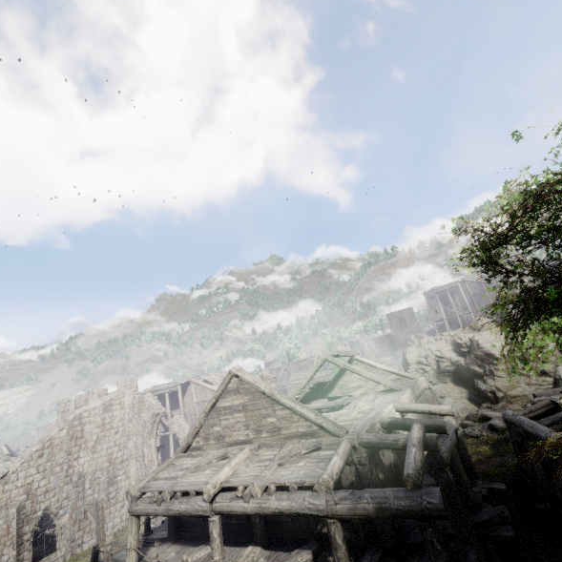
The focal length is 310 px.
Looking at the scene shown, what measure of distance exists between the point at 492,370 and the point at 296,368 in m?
36.3

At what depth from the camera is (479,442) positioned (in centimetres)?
2015

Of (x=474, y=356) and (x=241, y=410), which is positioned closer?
(x=241, y=410)

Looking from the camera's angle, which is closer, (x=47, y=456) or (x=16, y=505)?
(x=16, y=505)

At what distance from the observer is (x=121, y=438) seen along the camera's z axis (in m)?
27.1

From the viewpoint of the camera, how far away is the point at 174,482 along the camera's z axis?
11365 mm

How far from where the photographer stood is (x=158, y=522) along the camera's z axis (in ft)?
66.8

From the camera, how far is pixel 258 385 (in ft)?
40.6

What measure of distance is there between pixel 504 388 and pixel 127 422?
3173 cm

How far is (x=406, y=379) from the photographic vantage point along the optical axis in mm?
22102

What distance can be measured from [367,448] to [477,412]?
57.7 ft

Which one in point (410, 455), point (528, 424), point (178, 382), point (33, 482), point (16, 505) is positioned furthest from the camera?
point (178, 382)

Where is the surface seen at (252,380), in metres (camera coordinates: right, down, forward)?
(-1.18, 4.18, 12.60)

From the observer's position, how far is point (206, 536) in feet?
39.9

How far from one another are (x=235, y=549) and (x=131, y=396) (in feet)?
71.1

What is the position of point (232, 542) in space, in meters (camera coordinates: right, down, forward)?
(-1.83, 9.95, 11.48)

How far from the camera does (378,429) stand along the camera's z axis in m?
11.5

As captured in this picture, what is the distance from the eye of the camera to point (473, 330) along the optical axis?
32.8 metres

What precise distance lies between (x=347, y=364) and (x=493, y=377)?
45.1 ft

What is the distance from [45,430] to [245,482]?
66625 mm

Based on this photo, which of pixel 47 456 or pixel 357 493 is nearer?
pixel 357 493

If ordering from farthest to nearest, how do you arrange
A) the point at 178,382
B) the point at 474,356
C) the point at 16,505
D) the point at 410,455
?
the point at 178,382 → the point at 474,356 → the point at 16,505 → the point at 410,455

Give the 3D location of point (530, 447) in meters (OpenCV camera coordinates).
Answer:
(10.68, 7.20, 12.94)
